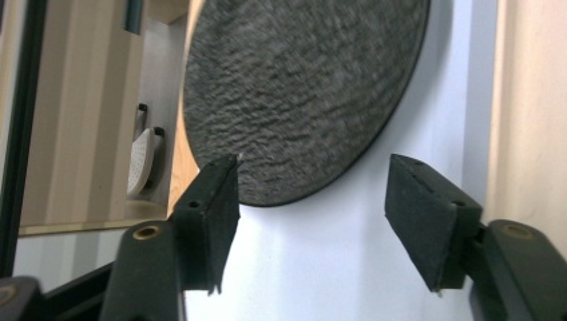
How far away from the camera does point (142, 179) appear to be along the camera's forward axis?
1573mm

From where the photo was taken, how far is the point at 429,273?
0.077 metres

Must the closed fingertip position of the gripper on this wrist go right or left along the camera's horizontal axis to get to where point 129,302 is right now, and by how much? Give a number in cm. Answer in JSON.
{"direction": "left", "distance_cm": 3.6}

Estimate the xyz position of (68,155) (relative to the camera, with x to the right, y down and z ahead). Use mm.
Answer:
(-761, -16, 1018)

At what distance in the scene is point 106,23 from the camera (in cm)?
108.0

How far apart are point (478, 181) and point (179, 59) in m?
1.719

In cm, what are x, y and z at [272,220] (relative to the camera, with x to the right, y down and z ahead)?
(-0.8, 4.2, 20.6)

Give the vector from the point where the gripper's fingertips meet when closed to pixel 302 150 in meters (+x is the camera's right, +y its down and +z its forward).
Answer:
(0.002, -0.013, 0.063)

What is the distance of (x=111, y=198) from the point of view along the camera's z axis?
44.46 inches

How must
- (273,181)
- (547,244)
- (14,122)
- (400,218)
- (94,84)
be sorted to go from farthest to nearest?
(94,84), (14,122), (273,181), (400,218), (547,244)

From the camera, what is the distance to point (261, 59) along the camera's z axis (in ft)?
0.710

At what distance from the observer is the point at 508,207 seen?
113mm

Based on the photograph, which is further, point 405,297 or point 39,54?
point 39,54

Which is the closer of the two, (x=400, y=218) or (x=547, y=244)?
(x=547, y=244)

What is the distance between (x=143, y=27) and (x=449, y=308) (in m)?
1.383

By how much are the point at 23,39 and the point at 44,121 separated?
356 millimetres

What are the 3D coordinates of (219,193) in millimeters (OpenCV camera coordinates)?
(-18, 9, 83)

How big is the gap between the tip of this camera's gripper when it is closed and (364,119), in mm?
53

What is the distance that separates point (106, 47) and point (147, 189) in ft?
2.884

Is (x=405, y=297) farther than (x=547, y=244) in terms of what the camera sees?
Yes

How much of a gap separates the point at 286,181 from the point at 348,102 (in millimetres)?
58

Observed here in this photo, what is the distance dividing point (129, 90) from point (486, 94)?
4.195ft

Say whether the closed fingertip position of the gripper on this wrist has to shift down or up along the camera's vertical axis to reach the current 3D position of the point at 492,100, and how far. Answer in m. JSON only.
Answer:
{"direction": "up", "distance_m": 0.031}

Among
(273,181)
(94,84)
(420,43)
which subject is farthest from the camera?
(94,84)

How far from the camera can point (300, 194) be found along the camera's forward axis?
0.541ft

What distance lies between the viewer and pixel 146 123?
1.813 meters

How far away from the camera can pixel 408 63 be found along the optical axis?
5.17 inches
